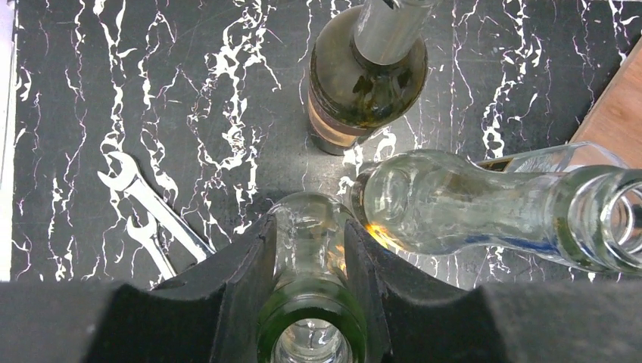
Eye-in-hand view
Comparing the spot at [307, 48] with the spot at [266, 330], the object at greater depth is the spot at [307, 48].
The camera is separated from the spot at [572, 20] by 393 millimeters.
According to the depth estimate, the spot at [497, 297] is 33 millimeters from the camera.
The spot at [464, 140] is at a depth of 388 millimeters.
